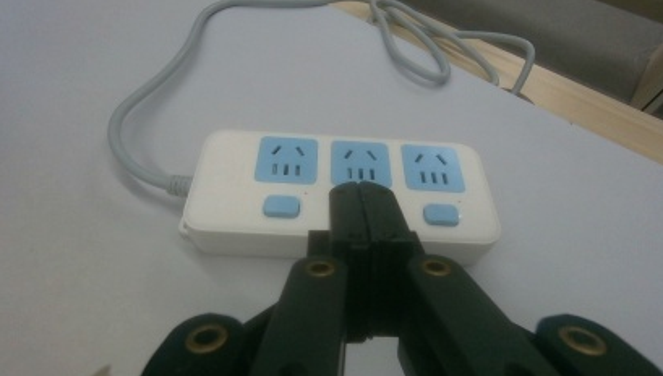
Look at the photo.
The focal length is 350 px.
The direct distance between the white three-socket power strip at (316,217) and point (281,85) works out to fifteen centimetres.
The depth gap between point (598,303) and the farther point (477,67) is sixteen centimetres.
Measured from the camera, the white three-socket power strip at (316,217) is eighteen centimetres away.
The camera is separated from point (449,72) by thirty centimetres.
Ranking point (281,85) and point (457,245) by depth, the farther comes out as point (281,85).
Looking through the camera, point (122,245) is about twenty centimetres away.
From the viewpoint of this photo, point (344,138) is twenty-two centimetres away.
